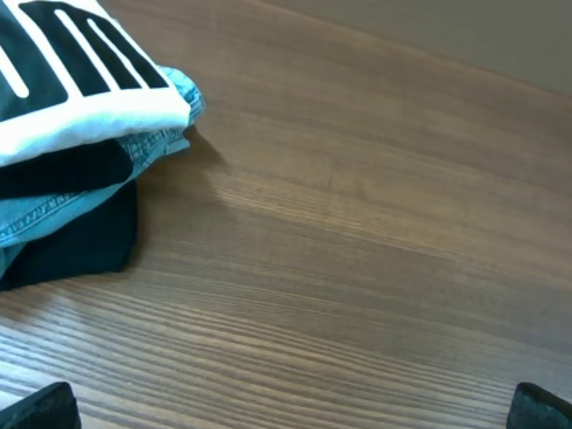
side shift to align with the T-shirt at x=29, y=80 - left 17 centimetres
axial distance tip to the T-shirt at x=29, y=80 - 23 centimetres
